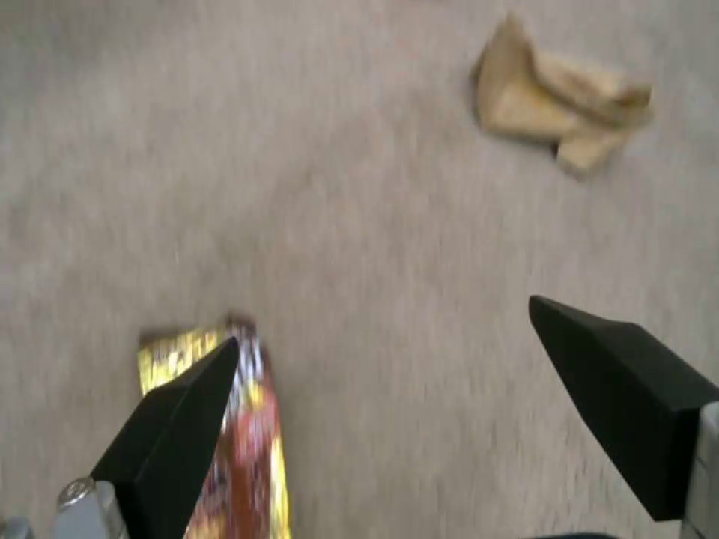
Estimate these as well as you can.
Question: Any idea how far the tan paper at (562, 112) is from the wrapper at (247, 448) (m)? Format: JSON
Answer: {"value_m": 0.357}

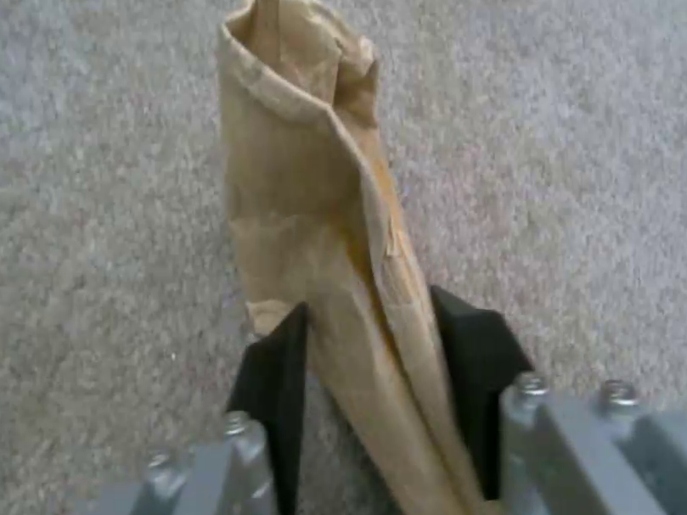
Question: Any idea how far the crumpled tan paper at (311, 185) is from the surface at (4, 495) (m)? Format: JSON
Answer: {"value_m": 0.091}

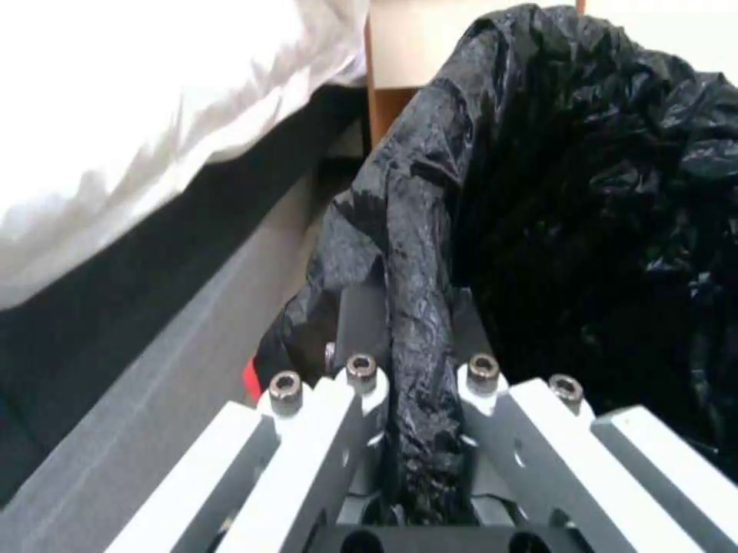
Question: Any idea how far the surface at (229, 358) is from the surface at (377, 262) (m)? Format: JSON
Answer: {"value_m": 0.465}

